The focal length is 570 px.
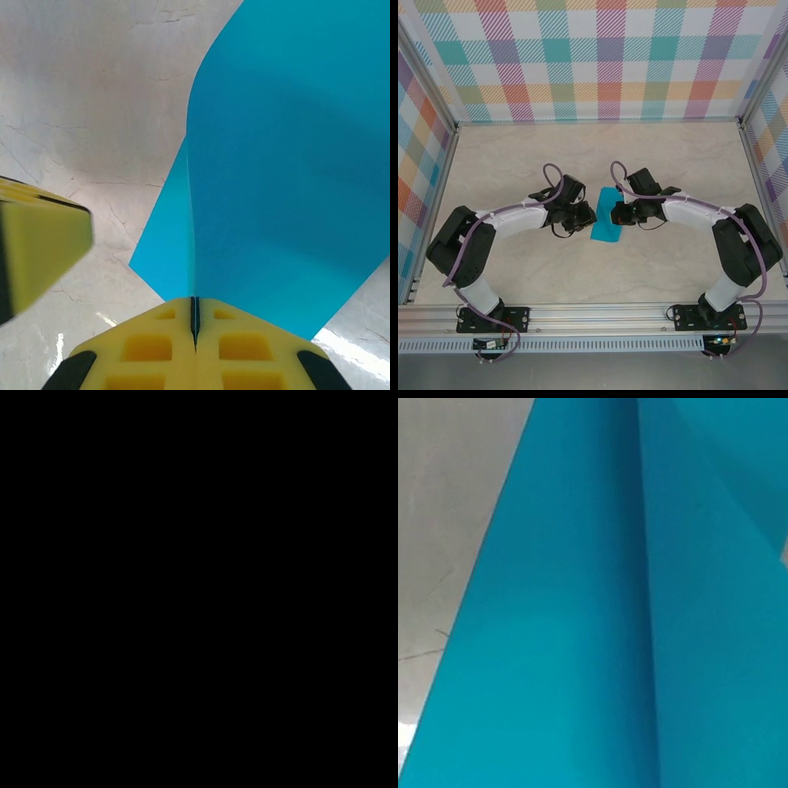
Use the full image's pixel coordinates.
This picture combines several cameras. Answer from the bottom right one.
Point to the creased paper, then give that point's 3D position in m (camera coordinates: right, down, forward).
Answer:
(569, 623), at (-0.006, 0.008, 0.140)

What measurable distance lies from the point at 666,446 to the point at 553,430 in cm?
3.2

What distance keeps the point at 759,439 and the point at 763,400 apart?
1.0cm

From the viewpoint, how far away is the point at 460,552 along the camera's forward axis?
11.7 cm

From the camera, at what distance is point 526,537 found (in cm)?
12.6

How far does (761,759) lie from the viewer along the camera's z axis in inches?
5.13

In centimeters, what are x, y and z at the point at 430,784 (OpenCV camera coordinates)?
(-3.8, 4.4, 12.7)

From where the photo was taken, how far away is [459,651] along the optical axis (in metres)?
0.123

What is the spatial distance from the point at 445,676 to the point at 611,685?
0.161 feet

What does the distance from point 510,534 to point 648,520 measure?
3.8cm

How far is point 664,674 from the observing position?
0.482 feet

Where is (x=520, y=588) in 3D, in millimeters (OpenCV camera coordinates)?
(-17, -1, 129)

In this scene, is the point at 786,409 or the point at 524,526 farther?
the point at 786,409

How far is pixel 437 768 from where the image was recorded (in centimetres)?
12.8

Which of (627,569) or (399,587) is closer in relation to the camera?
(399,587)

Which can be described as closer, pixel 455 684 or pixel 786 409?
pixel 455 684

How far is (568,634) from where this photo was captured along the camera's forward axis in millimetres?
140

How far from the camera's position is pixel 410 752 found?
0.401 ft
